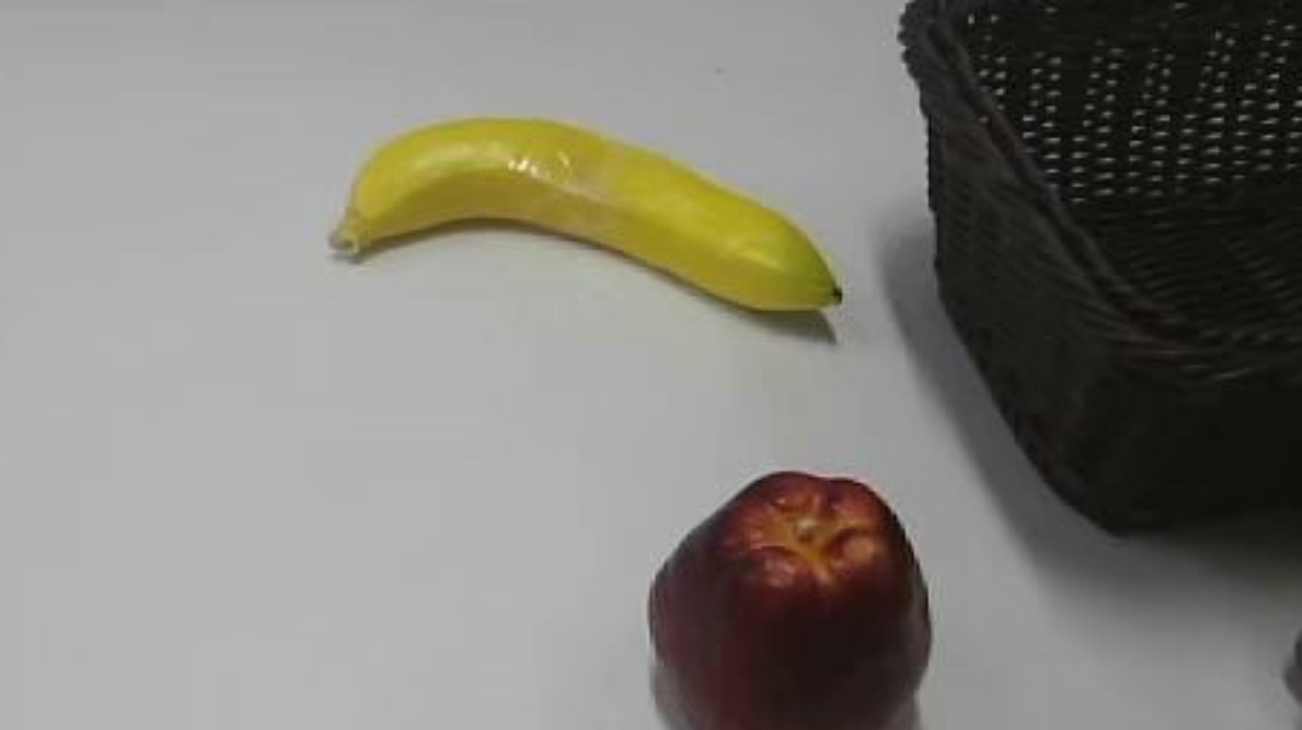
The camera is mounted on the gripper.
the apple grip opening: 7.3 centimetres
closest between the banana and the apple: the apple
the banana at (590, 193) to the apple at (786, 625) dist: 23.1 centimetres
